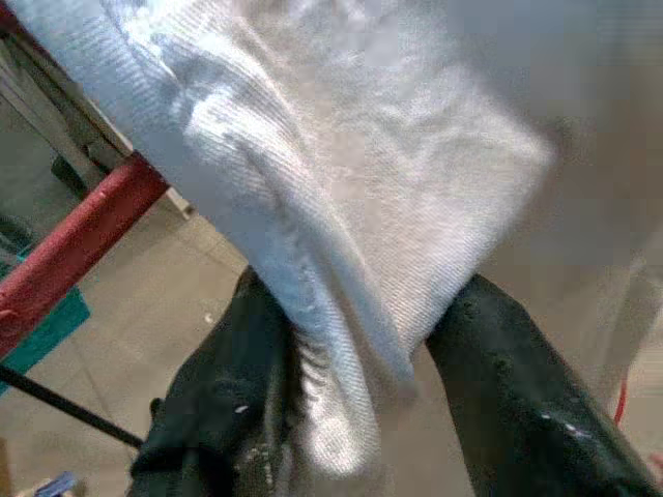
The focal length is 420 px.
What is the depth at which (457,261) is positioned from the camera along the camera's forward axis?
3.34 inches

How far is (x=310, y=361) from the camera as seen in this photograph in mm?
71

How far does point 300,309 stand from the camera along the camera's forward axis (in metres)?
0.068

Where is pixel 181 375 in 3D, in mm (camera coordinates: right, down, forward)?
(-24, 21, 68)

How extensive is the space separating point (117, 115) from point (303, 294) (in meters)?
0.040

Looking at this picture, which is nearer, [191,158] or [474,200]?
[191,158]

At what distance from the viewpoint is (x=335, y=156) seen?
0.078 metres

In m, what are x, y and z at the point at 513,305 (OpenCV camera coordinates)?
(0.034, 0.011, 0.078)

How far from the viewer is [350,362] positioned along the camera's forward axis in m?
0.071

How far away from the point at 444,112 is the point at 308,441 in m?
0.072

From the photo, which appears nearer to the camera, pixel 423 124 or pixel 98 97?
pixel 98 97

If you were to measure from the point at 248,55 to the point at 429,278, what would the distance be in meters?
0.051

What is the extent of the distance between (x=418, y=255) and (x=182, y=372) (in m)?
0.048

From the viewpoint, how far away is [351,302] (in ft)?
0.231

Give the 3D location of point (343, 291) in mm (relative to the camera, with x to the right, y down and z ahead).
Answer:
(2, 8, 69)

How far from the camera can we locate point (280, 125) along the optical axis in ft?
0.204

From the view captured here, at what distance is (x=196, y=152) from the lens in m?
0.060

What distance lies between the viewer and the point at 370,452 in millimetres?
72

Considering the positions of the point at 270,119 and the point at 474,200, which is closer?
the point at 270,119

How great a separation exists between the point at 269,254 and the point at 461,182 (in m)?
0.047
